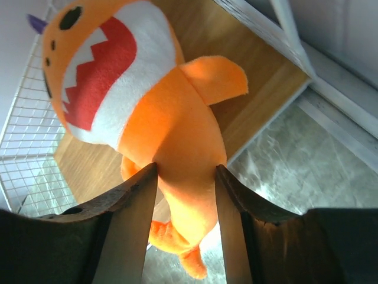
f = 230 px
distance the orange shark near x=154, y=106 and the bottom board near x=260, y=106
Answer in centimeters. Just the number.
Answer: 8.4
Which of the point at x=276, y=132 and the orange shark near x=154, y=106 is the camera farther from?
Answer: point at x=276, y=132
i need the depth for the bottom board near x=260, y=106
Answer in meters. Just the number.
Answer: 0.178
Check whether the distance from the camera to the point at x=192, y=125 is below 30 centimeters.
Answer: Yes.
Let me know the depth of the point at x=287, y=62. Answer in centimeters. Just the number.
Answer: 16.6
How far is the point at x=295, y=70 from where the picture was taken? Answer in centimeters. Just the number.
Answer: 16.4
